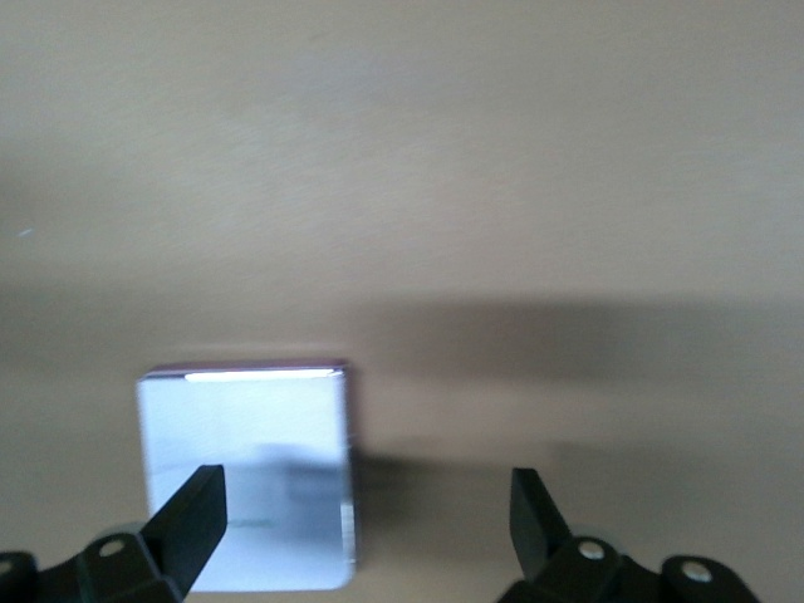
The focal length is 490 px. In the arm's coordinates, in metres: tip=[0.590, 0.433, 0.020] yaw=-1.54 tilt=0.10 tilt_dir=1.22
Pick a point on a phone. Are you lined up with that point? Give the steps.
Phone: pixel (244, 470)
Going straight down, the gripper lands at: (383, 450)
Gap right in the picture ~ -0.048 m
Gap up in the picture ~ -0.002 m
Picture right, in the arm's axes = (cos(yaw), sin(yaw)) = (cos(-1.54), sin(-1.54)) = (0.031, -1.000)
Picture up, in the arm's axes = (-sin(yaw), cos(yaw)) = (1.000, 0.031)
Move = gap right * picture right + gap up * picture up = -0.048 * (0.031, -1.000) + (-0.002) * (1.000, 0.031) = (-0.003, 0.048) m
New position = tip + move = (0.590, 0.433) + (-0.003, 0.048) = (0.587, 0.481) m
Distance to move = sqrt((-0.003)**2 + 0.048**2) = 0.048 m
Lined up (within 0.02 m)? 0.048 >= 0.02, so no
